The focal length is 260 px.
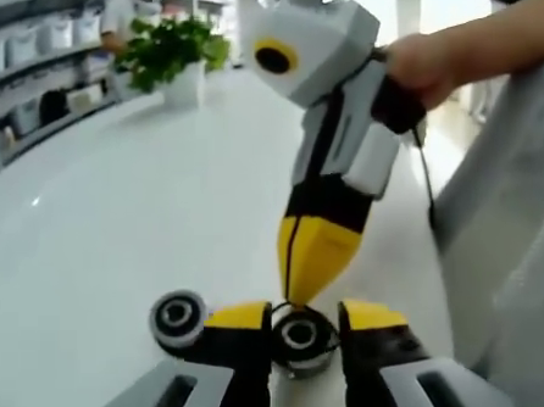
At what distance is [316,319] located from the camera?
13.5 cm

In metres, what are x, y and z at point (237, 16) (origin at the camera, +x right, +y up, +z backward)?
(-0.727, 3.339, -3.785)

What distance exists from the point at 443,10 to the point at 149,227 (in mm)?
5372

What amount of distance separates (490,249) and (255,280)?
0.190 meters

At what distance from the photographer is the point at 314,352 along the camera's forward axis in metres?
0.119

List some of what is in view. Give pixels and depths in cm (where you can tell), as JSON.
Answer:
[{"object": "rubber ring", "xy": [282, 343]}, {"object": "metal wheel", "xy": [305, 335], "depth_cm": 12.9}]

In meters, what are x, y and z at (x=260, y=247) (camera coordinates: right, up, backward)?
(-0.010, -0.037, -0.216)

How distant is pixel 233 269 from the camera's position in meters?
0.198

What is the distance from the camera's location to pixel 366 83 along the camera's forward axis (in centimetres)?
12.0

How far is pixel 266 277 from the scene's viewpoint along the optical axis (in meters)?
0.189

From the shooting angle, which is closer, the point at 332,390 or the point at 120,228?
the point at 332,390

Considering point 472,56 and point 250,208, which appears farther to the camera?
point 250,208

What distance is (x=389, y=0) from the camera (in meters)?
3.237

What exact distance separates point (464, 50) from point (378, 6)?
4999 mm

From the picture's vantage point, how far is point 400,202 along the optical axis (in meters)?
0.246

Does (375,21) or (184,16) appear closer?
(375,21)

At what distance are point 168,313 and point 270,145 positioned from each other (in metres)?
0.306

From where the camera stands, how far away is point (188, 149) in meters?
0.421
